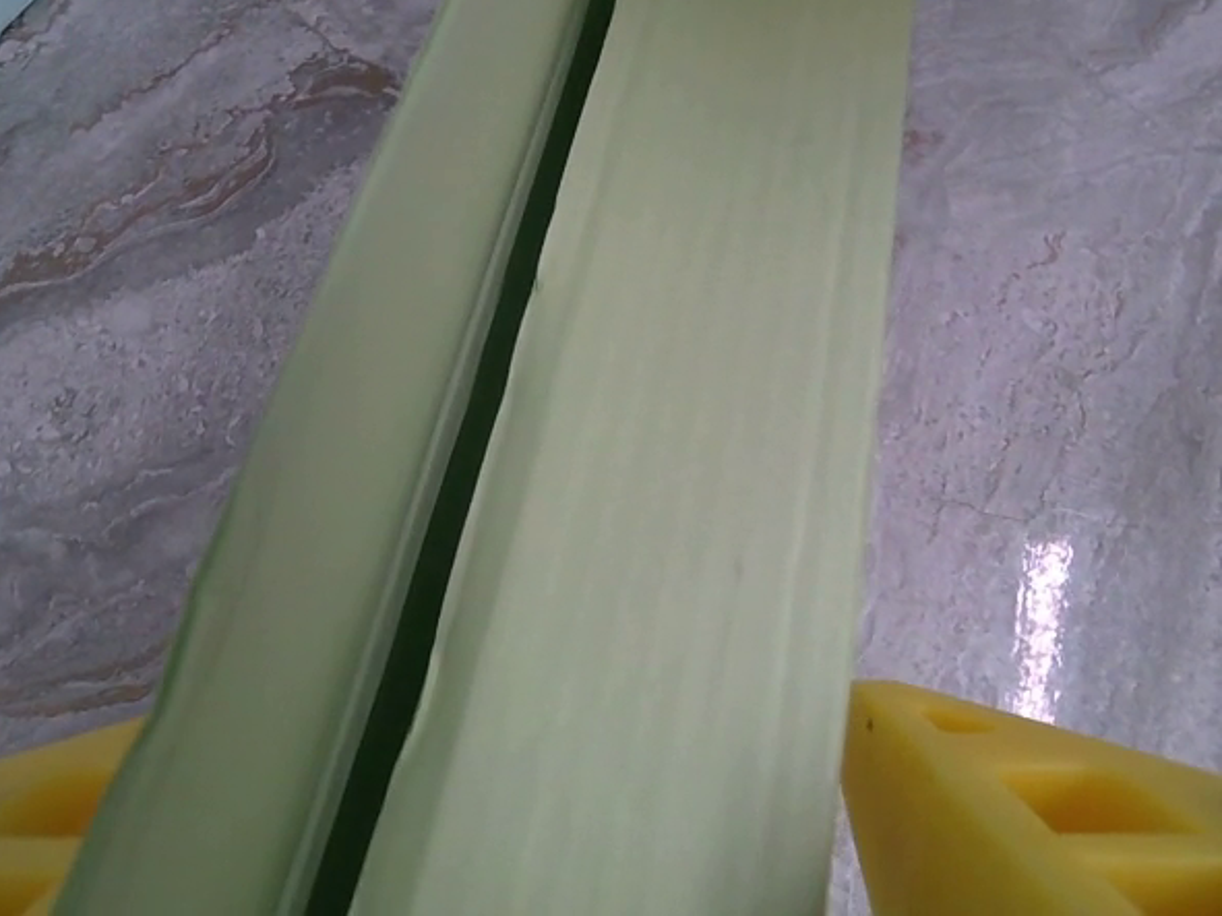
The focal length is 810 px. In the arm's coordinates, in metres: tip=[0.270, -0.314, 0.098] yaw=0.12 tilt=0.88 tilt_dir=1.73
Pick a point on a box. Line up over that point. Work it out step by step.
Box: at (706, 441)
Going straight down, the gripper lands at: (581, 726)
Error right in the picture ~ 0.013 m
Error up in the picture ~ 0.025 m
Picture right, in the arm's axes = (cos(yaw), sin(yaw)) = (cos(0.12), sin(0.12)) = (0.993, 0.120)
Picture up, in the arm's axes = (-sin(yaw), cos(yaw)) = (-0.120, 0.993)
Move = error right * picture right + error up * picture up = 0.013 * (0.993, 0.120) + 0.025 * (-0.120, 0.993) = (0.010, 0.026) m
Target = tip + move = (0.270, -0.314) + (0.010, 0.026) = (0.280, -0.288) m
Length of the move = sqrt(0.010**2 + 0.026**2) = 0.028 m
Lined up before moving (within 0.02 m)? 0.028 >= 0.02, so no
